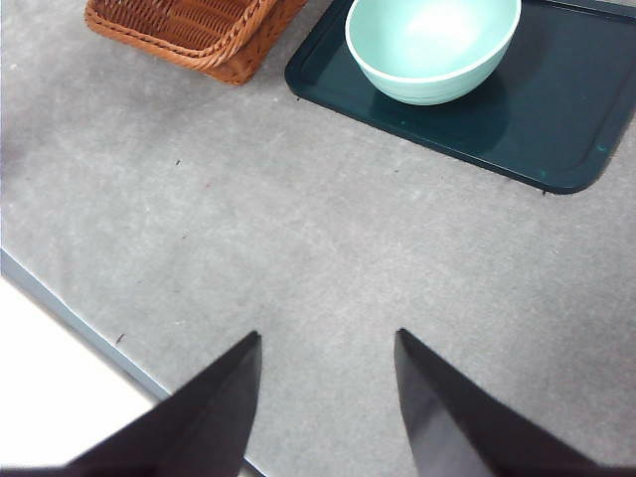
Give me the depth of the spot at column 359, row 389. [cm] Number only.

28.9

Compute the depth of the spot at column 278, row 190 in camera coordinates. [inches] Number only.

14.4

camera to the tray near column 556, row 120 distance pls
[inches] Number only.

12.6

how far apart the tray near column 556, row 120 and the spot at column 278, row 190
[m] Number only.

0.212

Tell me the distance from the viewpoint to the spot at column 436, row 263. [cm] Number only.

30.7

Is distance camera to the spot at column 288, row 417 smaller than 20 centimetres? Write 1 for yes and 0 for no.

0

